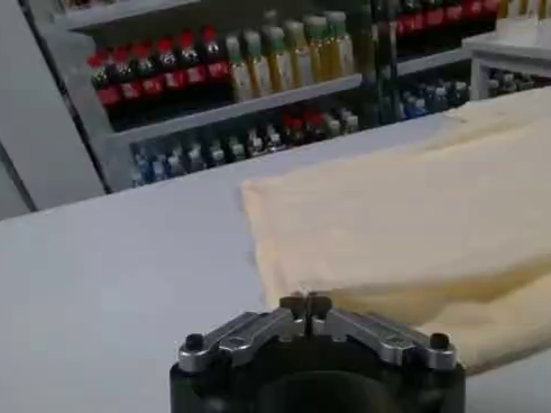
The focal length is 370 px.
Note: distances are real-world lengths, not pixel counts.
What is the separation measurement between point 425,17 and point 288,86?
1.699ft

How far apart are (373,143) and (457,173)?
0.484ft

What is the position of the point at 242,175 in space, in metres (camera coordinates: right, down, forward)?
(-0.045, -0.043, 0.520)

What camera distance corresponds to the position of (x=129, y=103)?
121.2 cm

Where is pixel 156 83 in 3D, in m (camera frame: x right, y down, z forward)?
(-0.376, -0.389, 1.182)

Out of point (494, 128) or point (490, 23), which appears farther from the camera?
point (490, 23)

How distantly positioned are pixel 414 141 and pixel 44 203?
1.938m

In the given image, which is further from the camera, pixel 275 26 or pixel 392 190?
pixel 275 26

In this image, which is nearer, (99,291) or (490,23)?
(99,291)

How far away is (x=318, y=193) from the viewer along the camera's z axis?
0.427m

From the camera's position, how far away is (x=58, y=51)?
1056 mm

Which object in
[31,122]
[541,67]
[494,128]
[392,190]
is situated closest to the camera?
[392,190]

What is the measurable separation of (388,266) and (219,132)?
1268 millimetres

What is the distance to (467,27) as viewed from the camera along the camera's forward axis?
4.231 feet

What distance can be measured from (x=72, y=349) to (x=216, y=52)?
3.551ft

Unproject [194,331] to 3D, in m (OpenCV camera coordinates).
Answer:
(-0.060, 0.094, 0.277)

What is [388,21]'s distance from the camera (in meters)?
1.120

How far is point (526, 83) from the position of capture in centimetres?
134.6

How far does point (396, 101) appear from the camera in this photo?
1246 mm

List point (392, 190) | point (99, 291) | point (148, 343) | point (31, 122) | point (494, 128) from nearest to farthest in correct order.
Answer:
point (148, 343) < point (99, 291) < point (392, 190) < point (494, 128) < point (31, 122)

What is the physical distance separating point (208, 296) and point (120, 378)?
8.7 centimetres

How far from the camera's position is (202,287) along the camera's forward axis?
32.1 centimetres

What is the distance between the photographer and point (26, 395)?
0.257 metres
